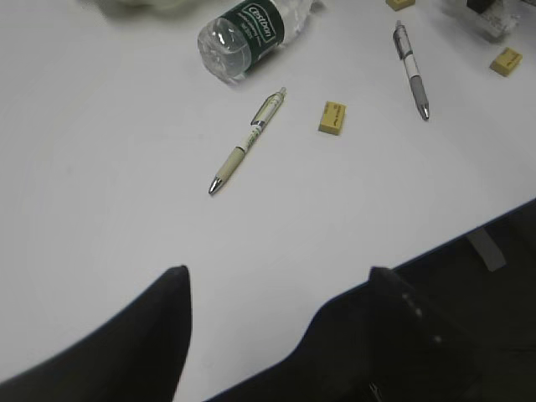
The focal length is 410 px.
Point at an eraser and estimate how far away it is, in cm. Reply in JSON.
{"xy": [333, 110], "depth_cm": 42.0}
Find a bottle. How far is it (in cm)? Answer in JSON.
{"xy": [235, 39], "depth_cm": 41.3}
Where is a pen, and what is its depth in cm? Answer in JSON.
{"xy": [274, 100], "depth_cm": 42.7}
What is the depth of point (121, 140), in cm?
40.7
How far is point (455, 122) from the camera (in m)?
0.43
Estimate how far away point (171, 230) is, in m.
0.36
